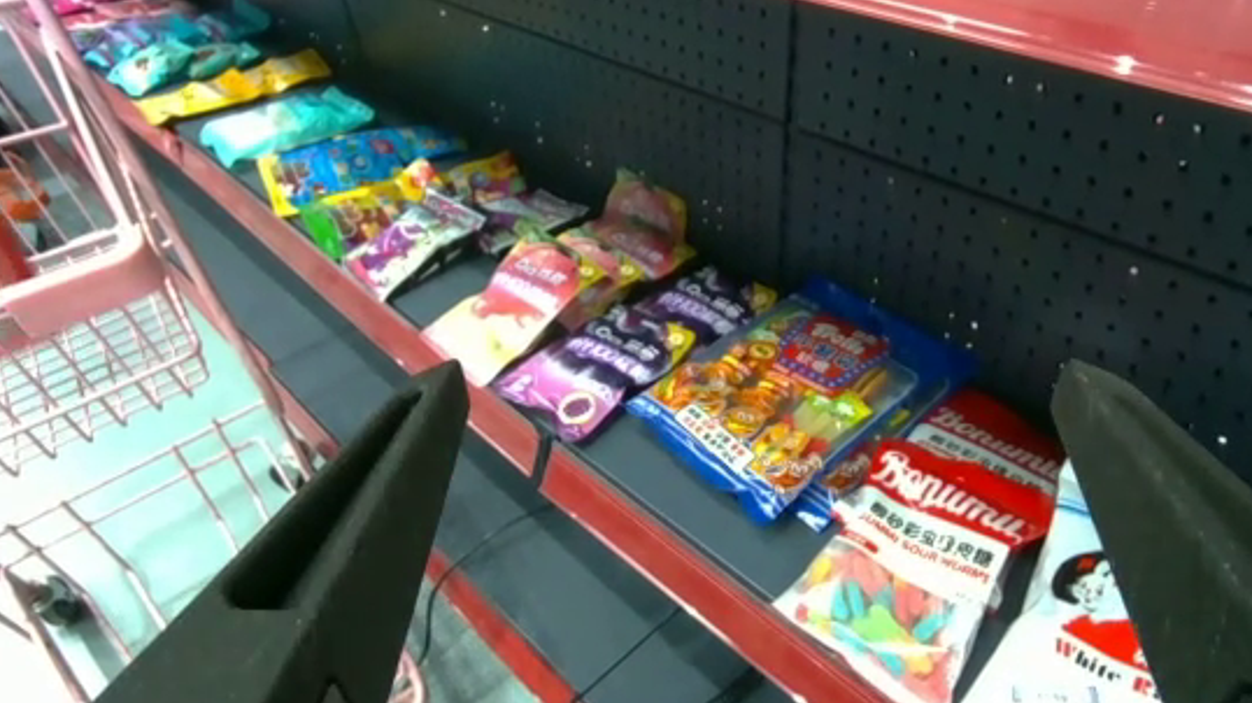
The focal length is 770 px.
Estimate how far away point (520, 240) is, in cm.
85.4
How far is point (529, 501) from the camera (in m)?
1.101
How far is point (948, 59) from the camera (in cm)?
54.7
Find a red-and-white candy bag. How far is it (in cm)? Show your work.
Pixel: (945, 520)
Opposite edges: (836, 533), (983, 608)
Apparent size = sqrt((983 - 836)**2 + (608 - 533)**2) = 165 px
Actual size ~ 10.3 cm
Distance = focal length * actual size / apparent size = 770 * 10.3 / 165 = 48.1 cm
